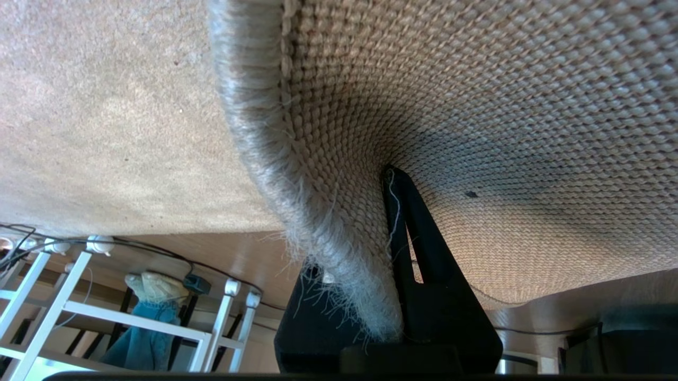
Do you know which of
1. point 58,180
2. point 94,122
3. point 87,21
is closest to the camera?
point 87,21

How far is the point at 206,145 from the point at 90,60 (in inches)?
4.40

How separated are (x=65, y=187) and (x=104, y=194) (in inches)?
2.17

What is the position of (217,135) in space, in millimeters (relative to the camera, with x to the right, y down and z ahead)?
(-113, -56, 311)

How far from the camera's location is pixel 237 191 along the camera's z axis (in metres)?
0.418

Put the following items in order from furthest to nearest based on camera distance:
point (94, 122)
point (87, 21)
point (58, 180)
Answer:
point (58, 180), point (94, 122), point (87, 21)

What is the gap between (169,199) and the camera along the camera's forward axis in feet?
1.564

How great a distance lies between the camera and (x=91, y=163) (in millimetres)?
408

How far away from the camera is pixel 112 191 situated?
1.600 feet

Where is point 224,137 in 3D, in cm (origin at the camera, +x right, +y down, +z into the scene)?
(-10.7, -5.4, 31.1)

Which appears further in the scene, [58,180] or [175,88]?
[58,180]

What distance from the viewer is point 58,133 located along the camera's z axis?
0.352 metres

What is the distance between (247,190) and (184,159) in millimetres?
82

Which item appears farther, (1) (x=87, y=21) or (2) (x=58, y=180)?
(2) (x=58, y=180)

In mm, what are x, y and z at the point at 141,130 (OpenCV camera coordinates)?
(-190, -63, 324)

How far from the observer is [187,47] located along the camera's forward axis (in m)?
0.220

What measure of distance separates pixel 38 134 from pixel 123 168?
85mm

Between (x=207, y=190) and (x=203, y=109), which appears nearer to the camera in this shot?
(x=203, y=109)

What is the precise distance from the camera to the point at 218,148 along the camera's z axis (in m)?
0.332

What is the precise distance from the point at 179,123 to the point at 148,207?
291 millimetres

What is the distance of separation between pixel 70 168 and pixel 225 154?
0.253 m

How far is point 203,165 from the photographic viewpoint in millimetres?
370

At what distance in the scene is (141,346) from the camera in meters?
1.114
